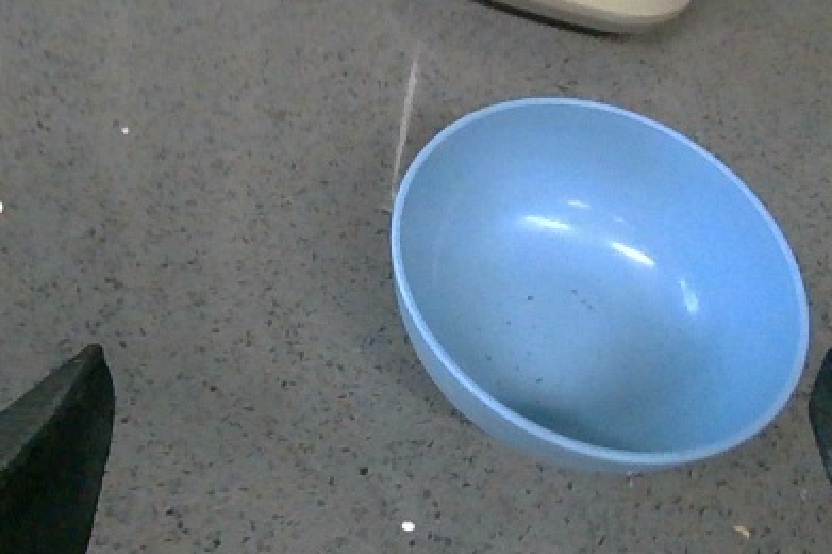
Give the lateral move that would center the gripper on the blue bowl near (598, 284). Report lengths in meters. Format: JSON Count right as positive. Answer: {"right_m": 0.077}
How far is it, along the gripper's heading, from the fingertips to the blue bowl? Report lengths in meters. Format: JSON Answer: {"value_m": 0.186}
